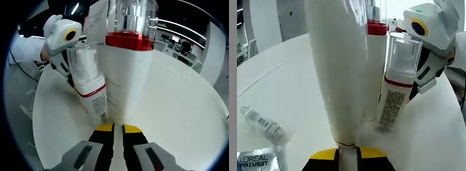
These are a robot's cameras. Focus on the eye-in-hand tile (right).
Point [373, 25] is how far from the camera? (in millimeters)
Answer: approx. 82 mm
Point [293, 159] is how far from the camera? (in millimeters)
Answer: approx. 103 mm
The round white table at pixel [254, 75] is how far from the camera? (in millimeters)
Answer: approx. 310 mm
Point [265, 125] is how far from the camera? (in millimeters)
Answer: approx. 112 mm
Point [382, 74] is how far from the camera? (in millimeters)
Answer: approx. 109 mm
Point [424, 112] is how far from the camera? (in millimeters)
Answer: approx. 166 mm
